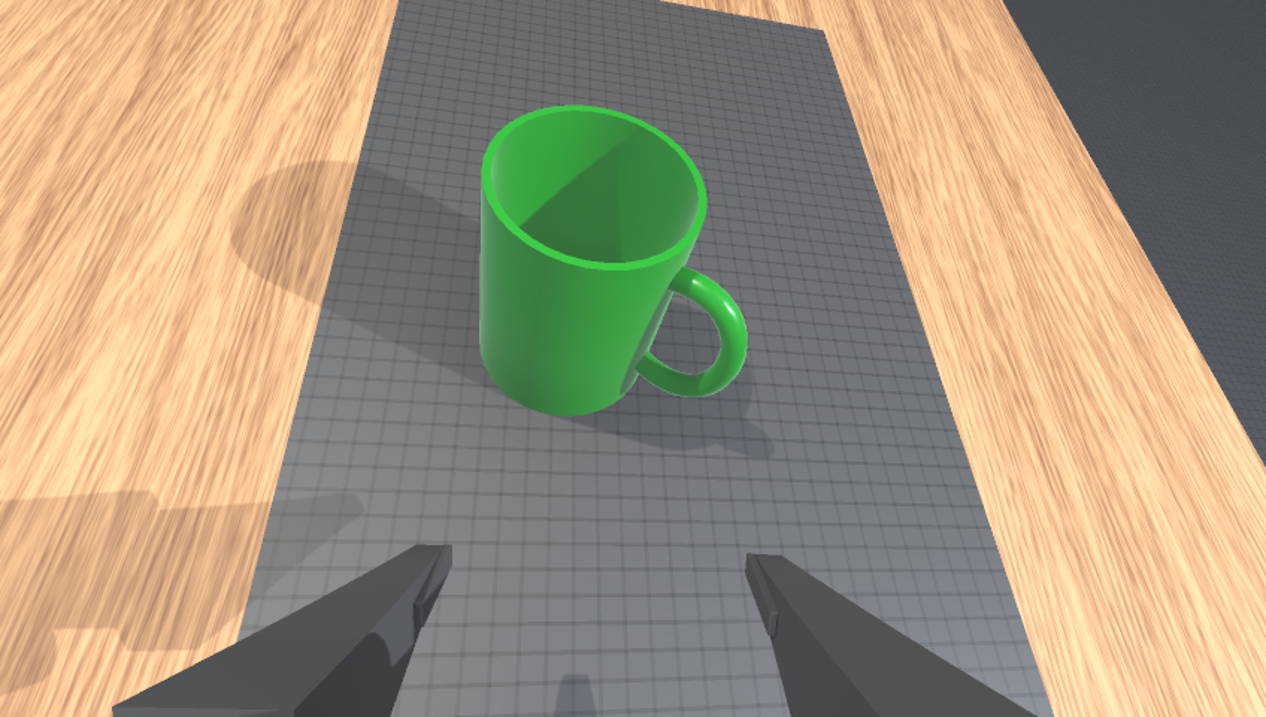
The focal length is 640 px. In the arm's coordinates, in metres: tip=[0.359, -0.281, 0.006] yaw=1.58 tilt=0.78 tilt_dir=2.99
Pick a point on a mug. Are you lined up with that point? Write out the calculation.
Mug: at (580, 308)
Spot straight below the gripper: (555, 629)
Error right in the picture ≈ -0.007 m, after correcting for the viewing angle (in raw pixels, the point is right of the landing spot)
Error up in the picture ≈ 0.087 m
Picture right, in the arm's axes = (cos(yaw), sin(yaw)) = (cos(1.58), sin(1.58)) = (-0.009, 1.000)
Picture up, in the arm's axes = (-sin(yaw), cos(yaw)) = (-1.000, -0.009)
Move = error right · picture right + error up · picture up = -0.007 · (-0.009, 1.000) + 0.087 · (-1.000, -0.009) = (-0.087, -0.008) m
New position = tip + move = (0.359, -0.281) + (-0.087, -0.008) = (0.272, -0.289) m
Length of the move = √((-0.087)² + (-0.008)²) = 0.087 m
Lined up (within 0.02 m)? 0.087 ≥ 0.02, so no
